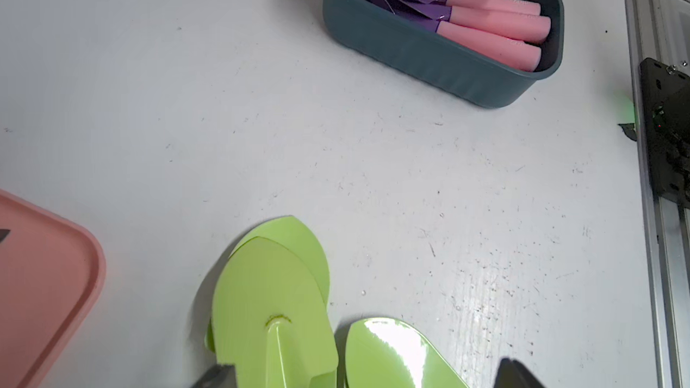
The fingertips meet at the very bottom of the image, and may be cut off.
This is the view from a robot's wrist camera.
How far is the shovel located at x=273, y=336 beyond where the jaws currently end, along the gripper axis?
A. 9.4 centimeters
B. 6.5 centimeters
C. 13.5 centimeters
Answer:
A.
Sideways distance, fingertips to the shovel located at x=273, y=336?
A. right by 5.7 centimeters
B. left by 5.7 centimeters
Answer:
B.
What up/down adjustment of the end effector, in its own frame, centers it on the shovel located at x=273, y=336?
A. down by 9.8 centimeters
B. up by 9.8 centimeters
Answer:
A.
